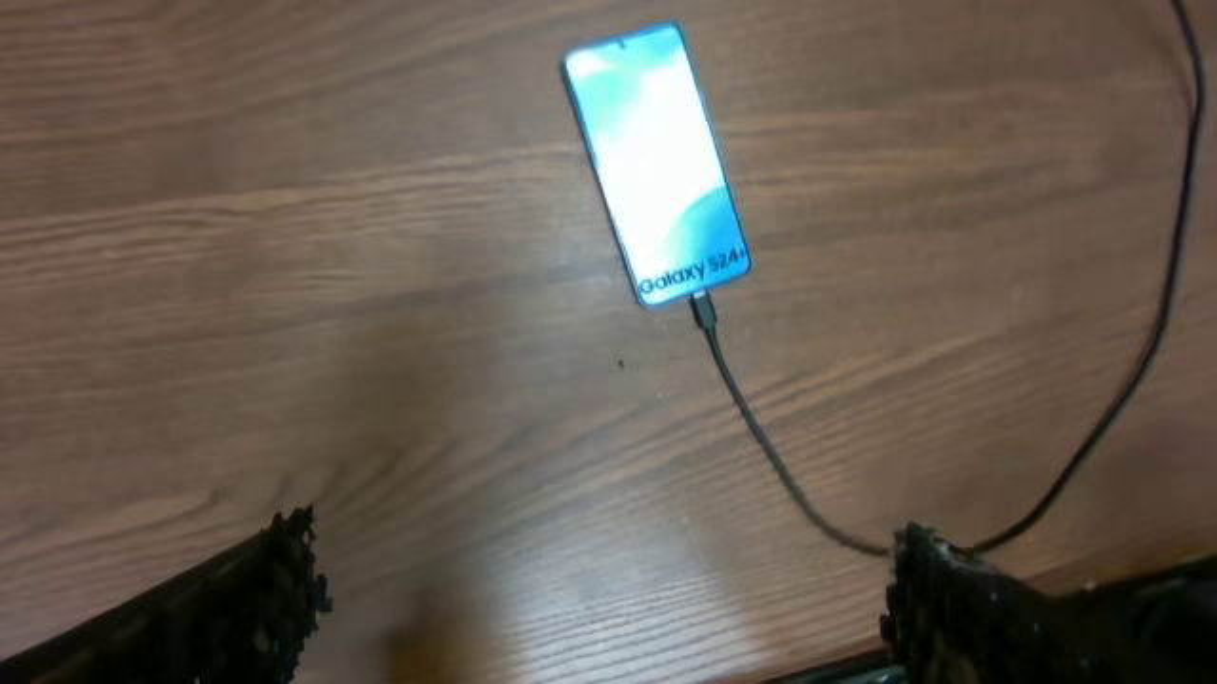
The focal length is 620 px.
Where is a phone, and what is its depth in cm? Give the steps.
Location: (632, 82)
Edge pixels: (618, 39), (698, 291)
Size in pixels = sqrt((698 - 618)^2 + (291 - 39)^2) = 264 px
Actual size: about 15.7 cm
Depth = focal length * actual size / size in pixels = 620 * 15.7 / 264 = 36.9 cm
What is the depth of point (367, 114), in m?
0.351
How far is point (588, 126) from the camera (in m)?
0.365
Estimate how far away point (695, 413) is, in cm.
39.7
